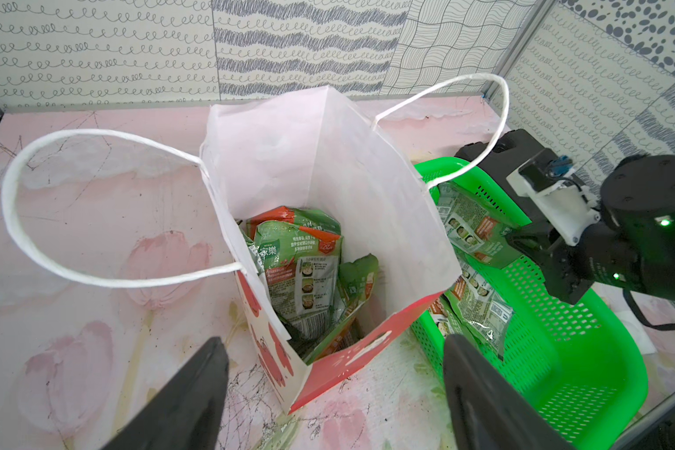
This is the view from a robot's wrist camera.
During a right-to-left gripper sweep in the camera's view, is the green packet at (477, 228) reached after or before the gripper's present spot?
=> before
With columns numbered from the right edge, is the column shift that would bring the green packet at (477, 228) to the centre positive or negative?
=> positive
